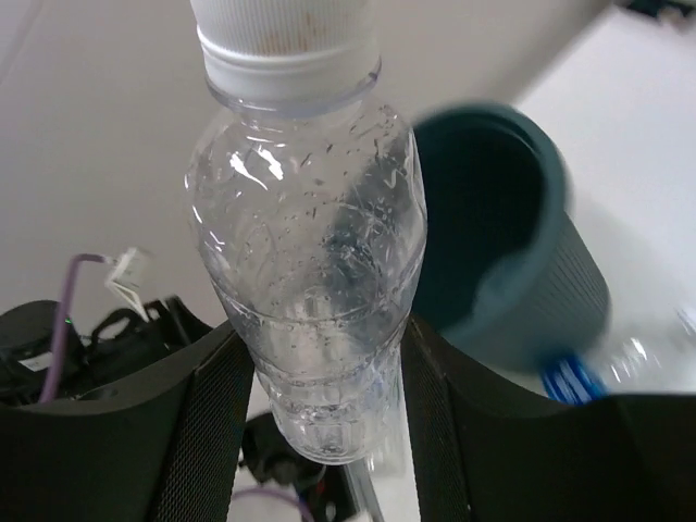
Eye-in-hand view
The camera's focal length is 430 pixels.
Question: Estimate the true distance between point 241,401 and point 522,352. Round it.
Answer: 34cm.

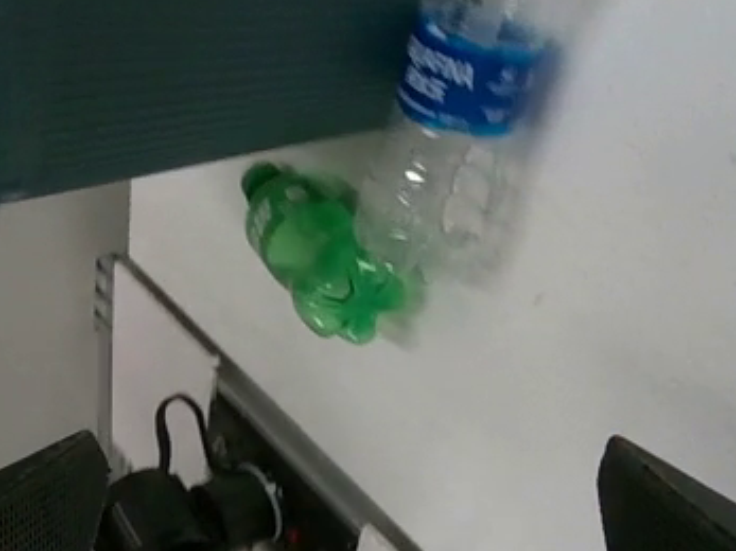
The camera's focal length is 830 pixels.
Question: Estimate the true distance between point 433,28 and point 92,518. Round it.
Answer: 27cm.

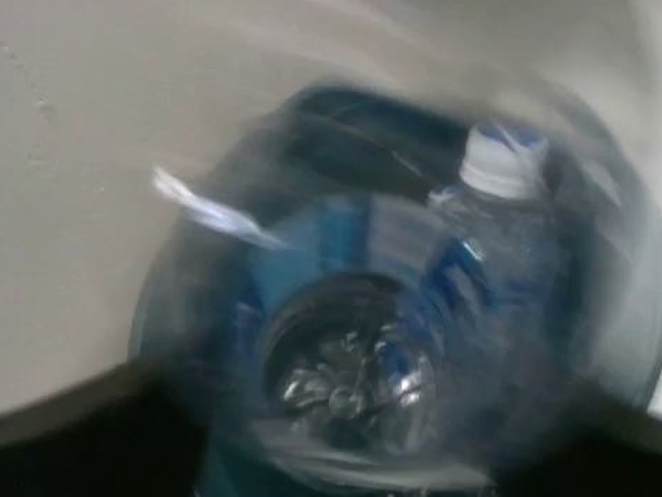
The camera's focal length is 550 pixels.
Question: Estimate the true distance between point 540,54 and point 491,3. Round it.
Answer: 9cm.

